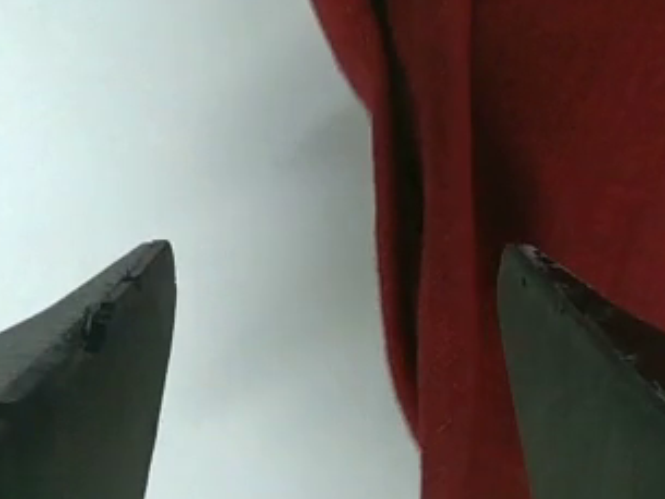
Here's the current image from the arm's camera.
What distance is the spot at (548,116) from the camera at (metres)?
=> 0.201
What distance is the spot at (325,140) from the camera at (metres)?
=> 0.211
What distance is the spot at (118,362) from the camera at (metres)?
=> 0.115
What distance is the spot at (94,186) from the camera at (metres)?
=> 0.220
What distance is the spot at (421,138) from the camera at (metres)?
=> 0.190
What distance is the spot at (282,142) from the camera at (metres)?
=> 0.213
